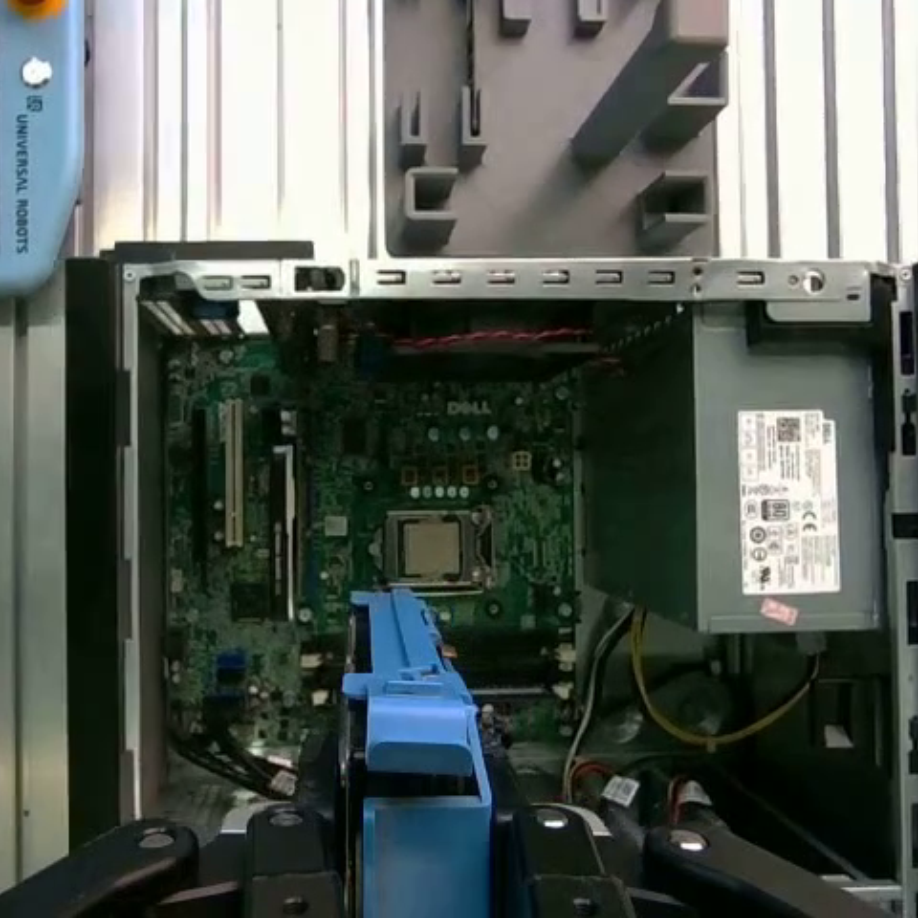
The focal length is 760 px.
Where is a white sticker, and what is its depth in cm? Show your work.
Pixel: (786, 448)
Edge pixels: (786, 412), (791, 594)
Size in pixels = √((791 − 786)² + (594 − 412)²) = 182 px
Physical size ≈ 7.7 cm
Depth = focal length × physical size ÷ size in pixels = 760 × 7.7 ÷ 182 = 32.2 cm
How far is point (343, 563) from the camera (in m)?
0.452
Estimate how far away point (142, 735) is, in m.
0.315
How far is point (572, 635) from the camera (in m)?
0.453
